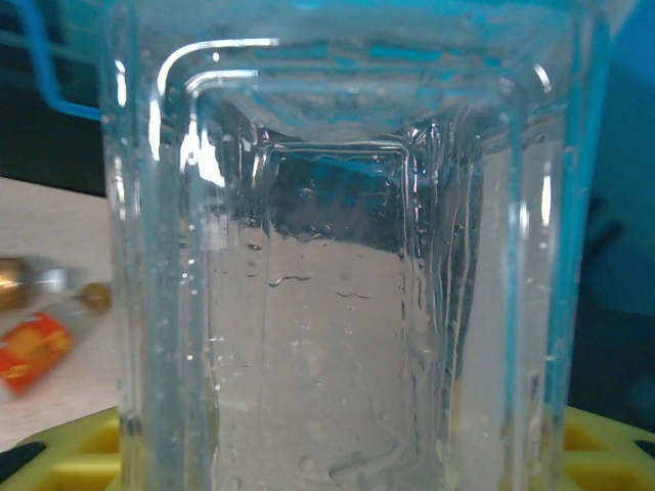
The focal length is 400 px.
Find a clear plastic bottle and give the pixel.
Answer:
(348, 257)

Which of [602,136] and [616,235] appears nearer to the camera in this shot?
[616,235]

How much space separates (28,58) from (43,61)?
0.75 inches

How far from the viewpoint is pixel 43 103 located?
0.567 meters

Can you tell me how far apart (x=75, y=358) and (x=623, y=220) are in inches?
24.65

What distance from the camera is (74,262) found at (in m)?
0.567

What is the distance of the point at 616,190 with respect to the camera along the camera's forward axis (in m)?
0.415

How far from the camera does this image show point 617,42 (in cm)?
44.9

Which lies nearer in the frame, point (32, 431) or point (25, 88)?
point (32, 431)

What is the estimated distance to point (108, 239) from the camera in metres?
0.609

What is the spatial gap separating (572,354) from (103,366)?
53.8 cm

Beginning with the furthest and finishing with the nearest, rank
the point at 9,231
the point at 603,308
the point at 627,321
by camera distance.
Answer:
the point at 9,231, the point at 603,308, the point at 627,321

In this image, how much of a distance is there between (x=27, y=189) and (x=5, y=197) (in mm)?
32

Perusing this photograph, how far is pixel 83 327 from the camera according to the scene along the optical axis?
503 millimetres

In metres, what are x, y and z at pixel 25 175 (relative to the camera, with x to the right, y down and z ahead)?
(-0.496, -0.121, 0.646)

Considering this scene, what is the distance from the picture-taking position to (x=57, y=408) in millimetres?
432

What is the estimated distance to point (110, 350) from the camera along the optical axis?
1.611 ft

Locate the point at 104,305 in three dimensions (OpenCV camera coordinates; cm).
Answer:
(-28.1, 7.0, 49.9)
